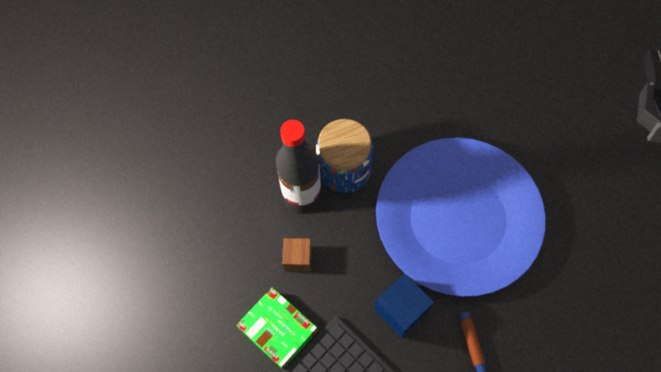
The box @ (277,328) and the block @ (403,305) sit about 18.2 cm from each other.
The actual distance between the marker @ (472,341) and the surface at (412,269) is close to 13.3 cm.
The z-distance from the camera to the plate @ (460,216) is 110.3 cm.
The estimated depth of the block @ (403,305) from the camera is 99.8 cm.
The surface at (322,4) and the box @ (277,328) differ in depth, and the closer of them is the box @ (277,328).
